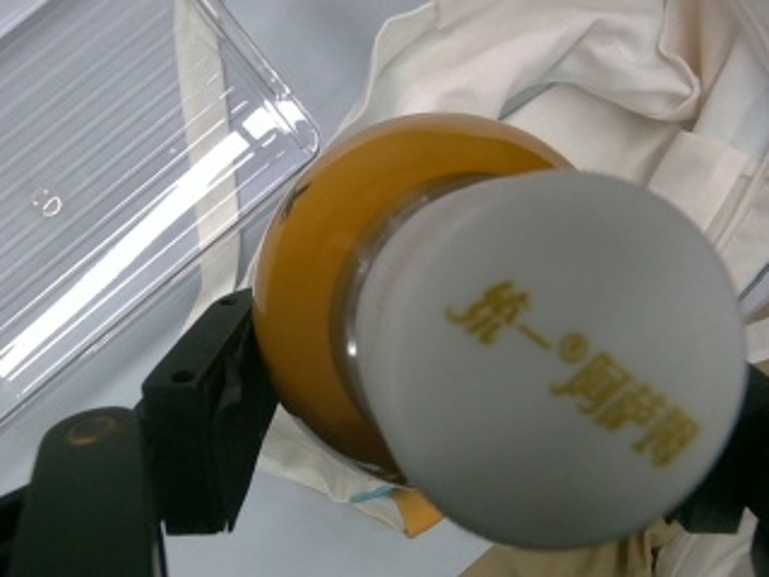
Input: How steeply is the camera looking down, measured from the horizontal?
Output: 78°.
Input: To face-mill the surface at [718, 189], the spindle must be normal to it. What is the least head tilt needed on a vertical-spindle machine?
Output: 28°.
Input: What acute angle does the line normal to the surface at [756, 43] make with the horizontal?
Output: 1°.
